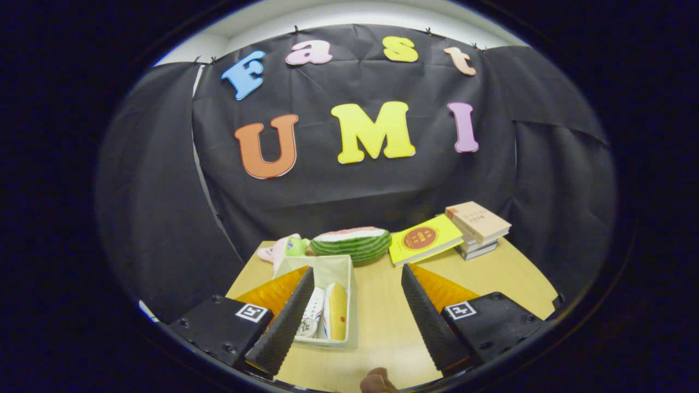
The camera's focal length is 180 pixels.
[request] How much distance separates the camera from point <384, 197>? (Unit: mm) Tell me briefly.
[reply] The camera is 807mm from point <384, 197>.
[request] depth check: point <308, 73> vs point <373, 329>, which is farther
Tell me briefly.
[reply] Point <308, 73> sits farther back.
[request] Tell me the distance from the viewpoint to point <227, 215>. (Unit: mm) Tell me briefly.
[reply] 834mm, roughly.
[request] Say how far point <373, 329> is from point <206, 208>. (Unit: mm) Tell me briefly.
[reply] Approximately 1005mm.
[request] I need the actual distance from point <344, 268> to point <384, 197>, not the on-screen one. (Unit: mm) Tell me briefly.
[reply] Looks like 462mm.
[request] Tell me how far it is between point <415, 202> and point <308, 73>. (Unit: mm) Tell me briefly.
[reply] They're about 900mm apart.
